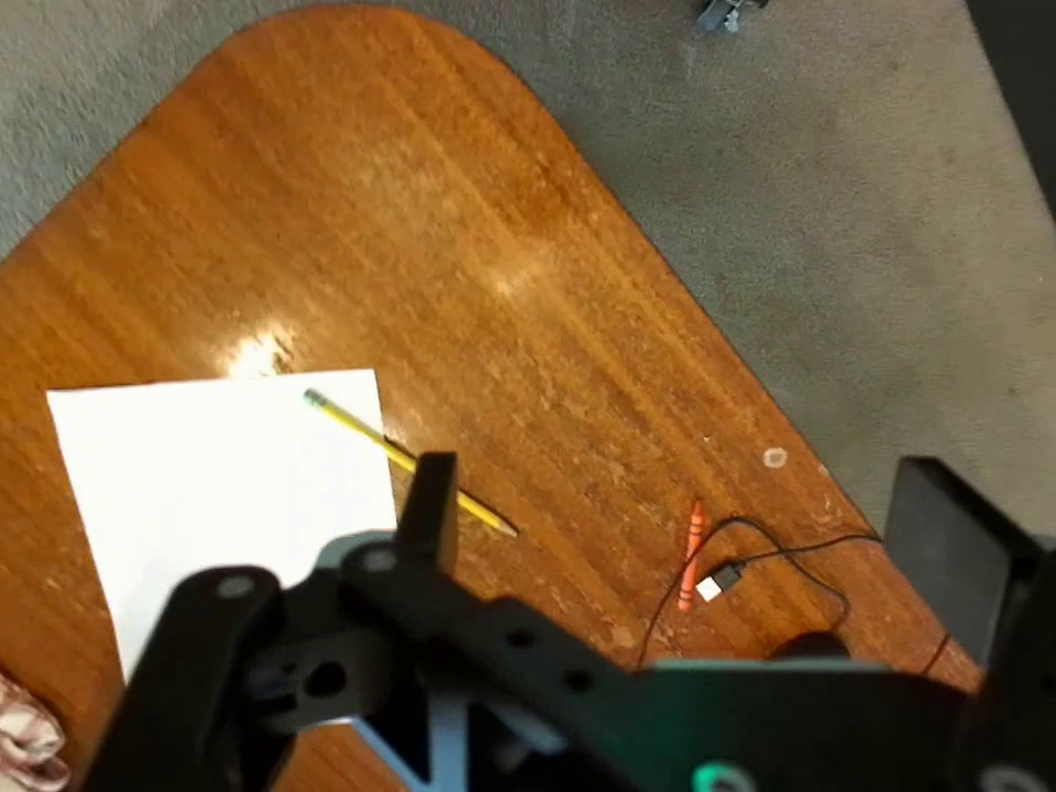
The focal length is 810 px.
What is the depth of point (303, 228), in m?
0.494
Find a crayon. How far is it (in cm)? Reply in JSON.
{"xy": [693, 546], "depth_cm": 55.6}
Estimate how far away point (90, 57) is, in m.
1.202
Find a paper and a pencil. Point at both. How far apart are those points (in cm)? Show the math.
Paper: at (226, 485), depth ≈ 55.1 cm
Pencil: at (362, 429), depth ≈ 53.4 cm
Difference across the image ≈ 10.4 cm
Depth difference = 55.1 − 53.4 = 1.7 cm
Straight-line distance = √(difference across the image² + depth difference²) = √(10.4² + 1.7²) = 10.5 cm
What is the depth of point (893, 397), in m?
1.312
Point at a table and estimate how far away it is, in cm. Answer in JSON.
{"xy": [424, 221], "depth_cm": 49.0}
